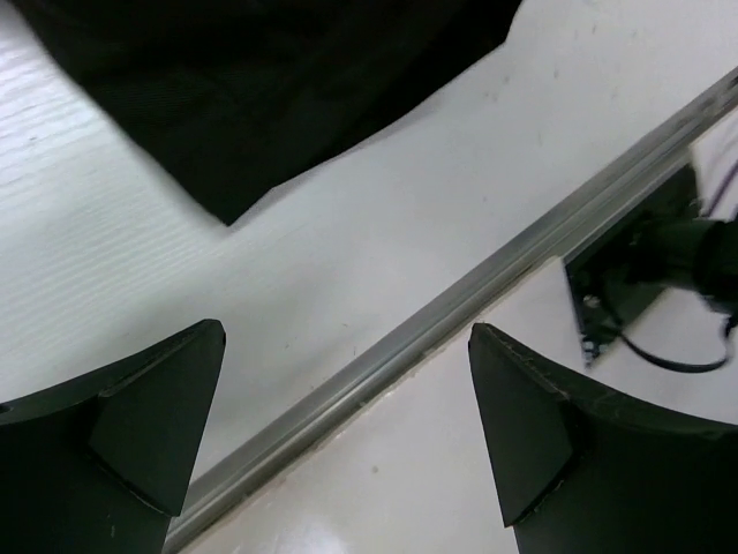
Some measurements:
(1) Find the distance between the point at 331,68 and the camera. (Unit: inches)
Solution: 9.1 inches
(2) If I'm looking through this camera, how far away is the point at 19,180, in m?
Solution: 0.188 meters
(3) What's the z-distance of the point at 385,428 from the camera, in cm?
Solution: 30.8 centimeters
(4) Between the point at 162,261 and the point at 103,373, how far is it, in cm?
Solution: 13.6 centimeters
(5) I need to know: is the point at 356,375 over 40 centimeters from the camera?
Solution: no
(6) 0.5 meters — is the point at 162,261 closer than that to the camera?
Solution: yes
